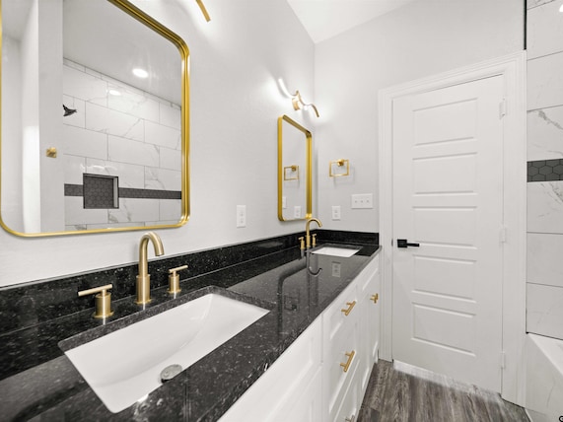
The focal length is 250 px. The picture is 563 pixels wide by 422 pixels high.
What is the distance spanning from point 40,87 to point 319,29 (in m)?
2.10

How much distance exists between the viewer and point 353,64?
6.74 ft

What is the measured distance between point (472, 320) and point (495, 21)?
1.92 metres

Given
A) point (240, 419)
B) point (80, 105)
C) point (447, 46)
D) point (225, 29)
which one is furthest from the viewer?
point (447, 46)

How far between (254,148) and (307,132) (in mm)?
775

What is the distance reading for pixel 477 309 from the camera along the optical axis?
1.63m

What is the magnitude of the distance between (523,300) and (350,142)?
151cm

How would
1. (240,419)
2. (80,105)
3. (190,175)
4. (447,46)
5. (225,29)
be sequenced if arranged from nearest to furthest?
(240,419)
(80,105)
(190,175)
(225,29)
(447,46)

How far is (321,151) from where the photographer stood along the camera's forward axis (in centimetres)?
221

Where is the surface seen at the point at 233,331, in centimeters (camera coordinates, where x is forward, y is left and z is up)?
(78, 16, -38)

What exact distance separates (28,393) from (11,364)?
138 mm

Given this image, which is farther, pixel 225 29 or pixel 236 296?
pixel 225 29

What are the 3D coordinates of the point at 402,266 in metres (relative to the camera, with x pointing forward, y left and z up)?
(1.85, -0.90, -0.42)

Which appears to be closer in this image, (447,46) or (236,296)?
(236,296)

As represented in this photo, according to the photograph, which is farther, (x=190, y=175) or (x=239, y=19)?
(x=239, y=19)

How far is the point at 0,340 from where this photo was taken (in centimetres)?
53

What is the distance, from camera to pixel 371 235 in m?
1.97

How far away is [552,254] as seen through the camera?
1.43m

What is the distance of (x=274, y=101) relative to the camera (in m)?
1.66

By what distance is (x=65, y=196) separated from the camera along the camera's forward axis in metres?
0.70

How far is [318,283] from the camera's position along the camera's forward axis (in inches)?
37.6

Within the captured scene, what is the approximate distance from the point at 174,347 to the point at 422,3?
8.41ft

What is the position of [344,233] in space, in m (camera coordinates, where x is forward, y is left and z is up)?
(2.09, -0.53, -0.19)
